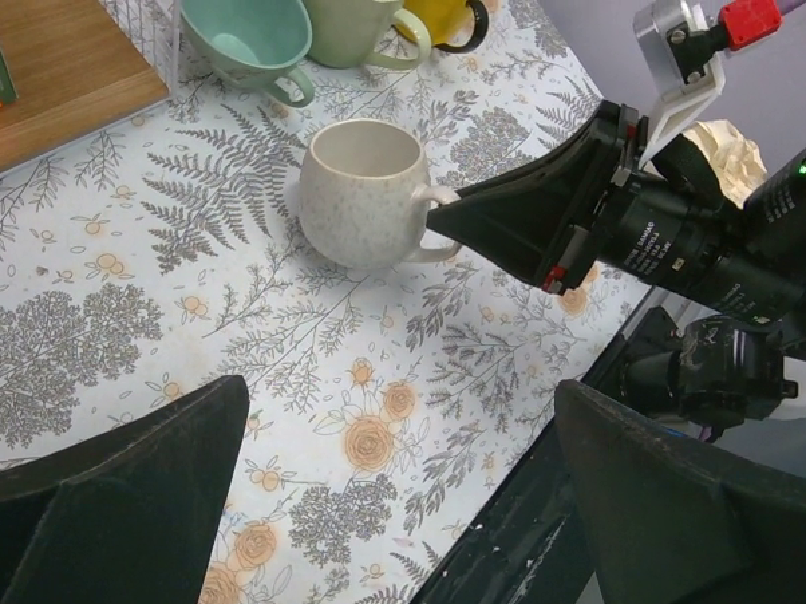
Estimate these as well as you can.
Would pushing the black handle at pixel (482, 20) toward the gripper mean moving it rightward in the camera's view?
no
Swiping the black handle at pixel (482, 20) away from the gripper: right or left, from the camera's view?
right
